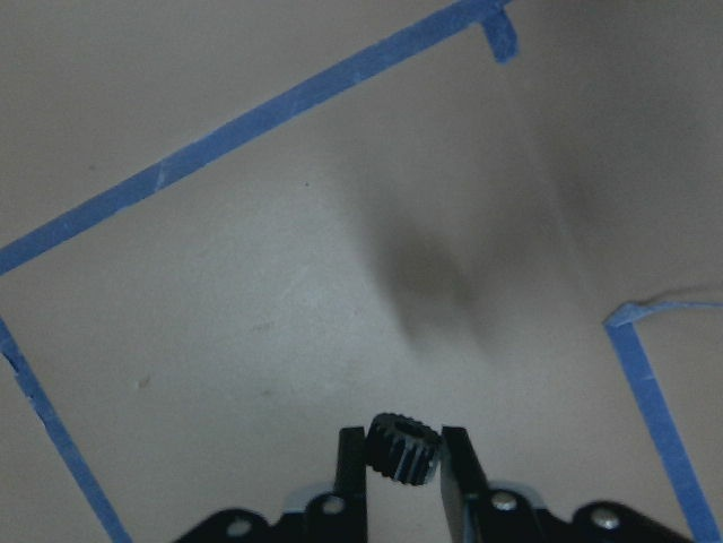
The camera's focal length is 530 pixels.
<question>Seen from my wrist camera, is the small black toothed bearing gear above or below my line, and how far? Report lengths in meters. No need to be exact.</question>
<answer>up 0.01 metres</answer>
